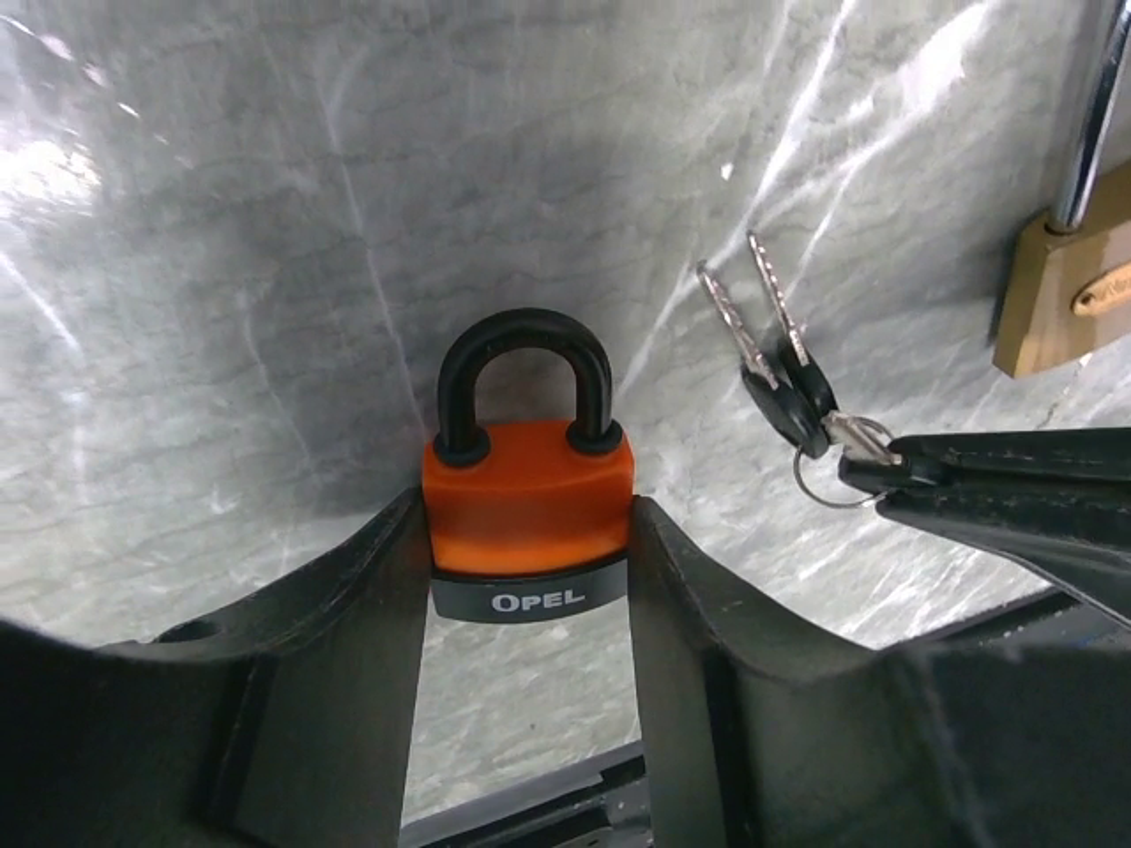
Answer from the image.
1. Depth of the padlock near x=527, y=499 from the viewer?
approx. 0.131m
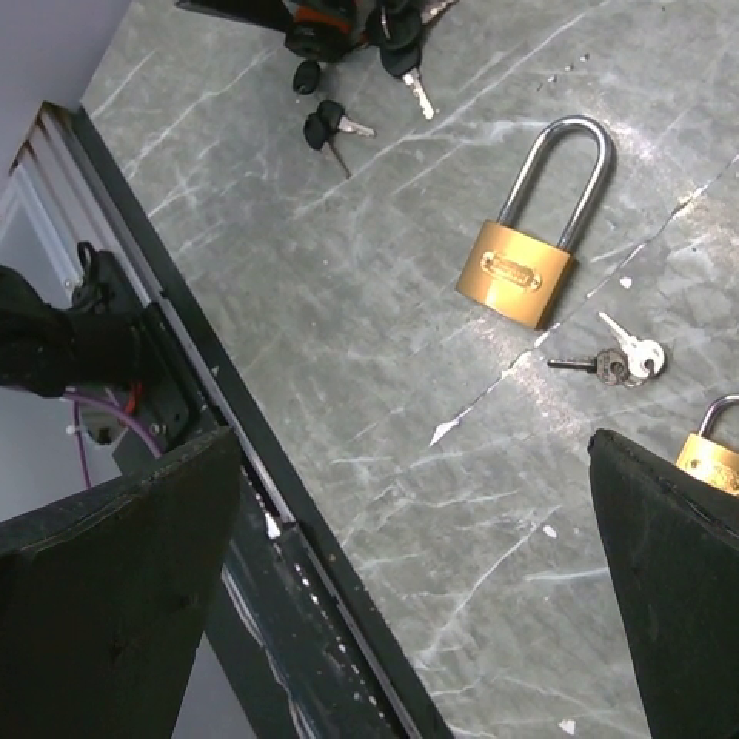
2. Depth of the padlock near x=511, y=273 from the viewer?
approx. 0.335m
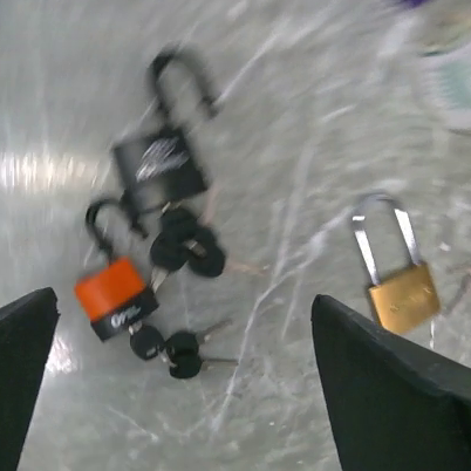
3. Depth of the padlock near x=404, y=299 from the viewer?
approx. 0.367m
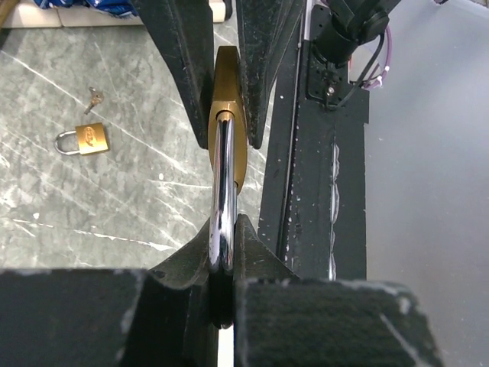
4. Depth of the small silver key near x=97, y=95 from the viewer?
approx. 0.387m
